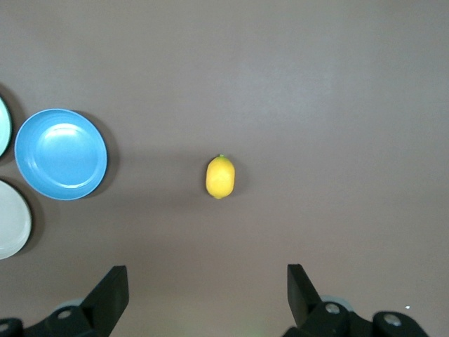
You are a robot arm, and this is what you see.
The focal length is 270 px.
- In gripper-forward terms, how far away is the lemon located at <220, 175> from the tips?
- About 37.7 cm.
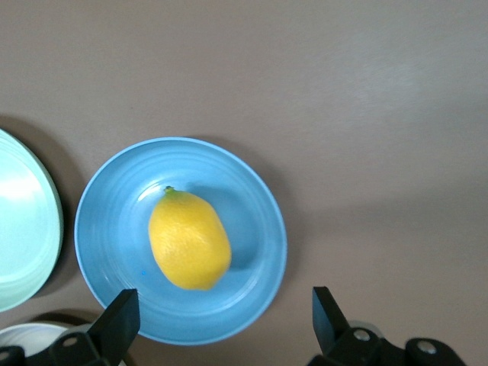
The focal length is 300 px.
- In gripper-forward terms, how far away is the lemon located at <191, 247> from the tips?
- About 6.5 cm.
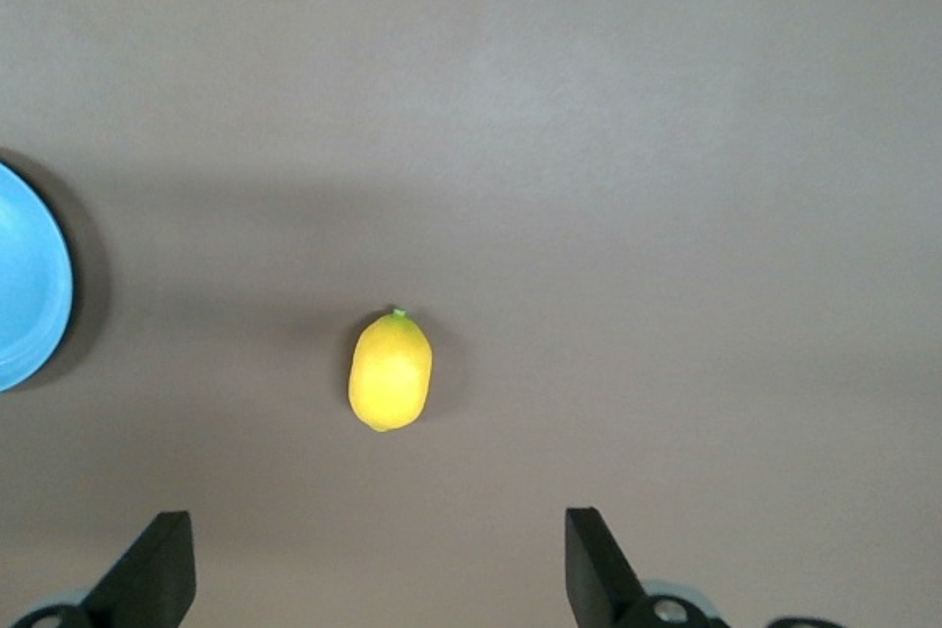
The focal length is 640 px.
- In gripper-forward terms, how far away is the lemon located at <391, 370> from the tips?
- About 27.7 cm.
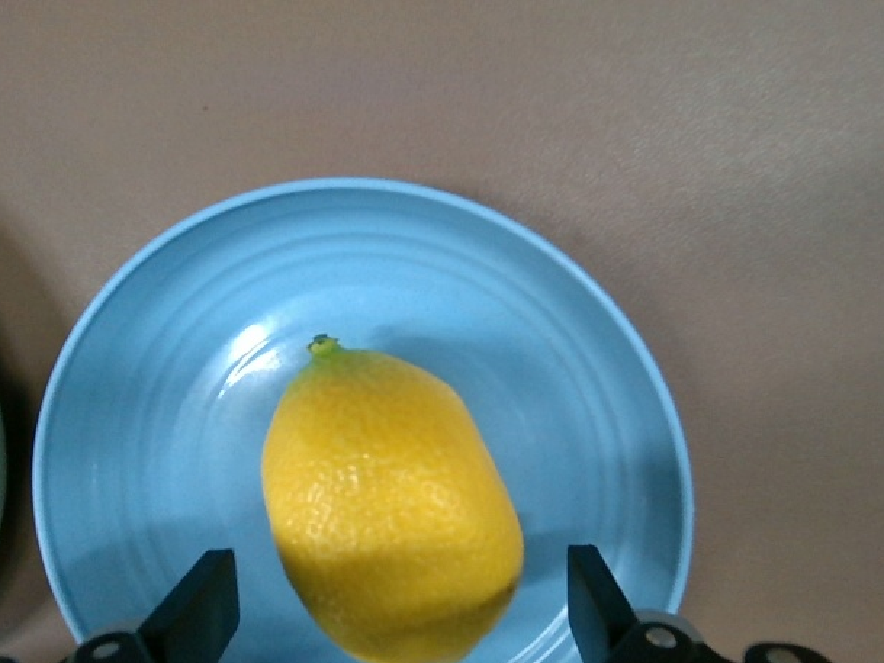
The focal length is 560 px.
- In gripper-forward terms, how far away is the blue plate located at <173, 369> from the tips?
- About 2.0 cm.
